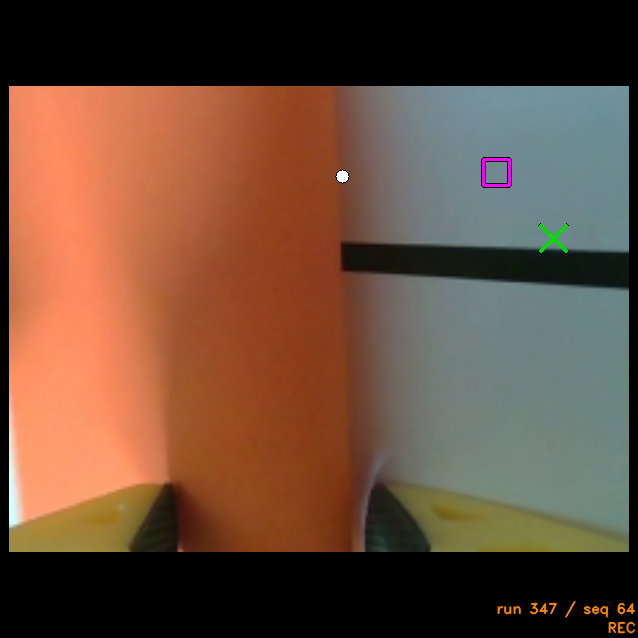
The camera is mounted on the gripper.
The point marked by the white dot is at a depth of 78 millimeters.
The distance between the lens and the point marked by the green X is 68 millimeters.
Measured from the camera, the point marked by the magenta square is 68 millimeters away.
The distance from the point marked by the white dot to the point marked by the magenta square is 19 millimeters.
